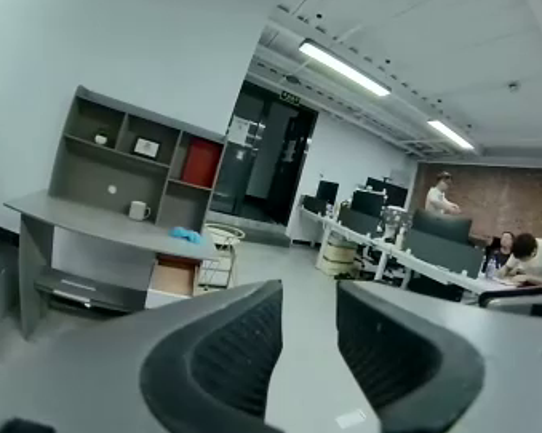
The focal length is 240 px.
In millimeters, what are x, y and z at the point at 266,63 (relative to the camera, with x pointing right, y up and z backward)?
(-152, 2450, -3388)

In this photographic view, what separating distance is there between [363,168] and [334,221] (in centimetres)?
209.5

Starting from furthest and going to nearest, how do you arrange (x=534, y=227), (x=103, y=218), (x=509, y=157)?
(x=509, y=157) → (x=534, y=227) → (x=103, y=218)

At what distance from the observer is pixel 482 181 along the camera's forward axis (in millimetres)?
3908

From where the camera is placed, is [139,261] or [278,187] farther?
[278,187]

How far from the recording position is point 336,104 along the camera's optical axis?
407.2 centimetres

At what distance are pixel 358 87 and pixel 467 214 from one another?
3.668 m

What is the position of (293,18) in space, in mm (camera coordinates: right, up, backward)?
(168, 2125, -2040)

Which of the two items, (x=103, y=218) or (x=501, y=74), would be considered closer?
(x=103, y=218)

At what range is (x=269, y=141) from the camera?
467.1cm

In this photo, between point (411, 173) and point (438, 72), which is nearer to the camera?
point (438, 72)

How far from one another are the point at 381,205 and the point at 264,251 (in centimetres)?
206.5

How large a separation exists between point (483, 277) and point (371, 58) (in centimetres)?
278.4

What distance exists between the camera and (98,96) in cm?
115.7

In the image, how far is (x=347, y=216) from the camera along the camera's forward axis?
326.9 cm

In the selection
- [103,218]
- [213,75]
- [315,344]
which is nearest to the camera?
[103,218]

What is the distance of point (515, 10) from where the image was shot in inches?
32.67

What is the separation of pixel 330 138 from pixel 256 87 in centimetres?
179.4

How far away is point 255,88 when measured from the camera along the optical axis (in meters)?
4.147

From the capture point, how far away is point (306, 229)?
495.5 centimetres

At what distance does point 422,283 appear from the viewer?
2385mm

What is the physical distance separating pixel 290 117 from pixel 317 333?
157.37 inches

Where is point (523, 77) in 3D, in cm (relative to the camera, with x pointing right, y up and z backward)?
(277.5, 141.5, -146.5)
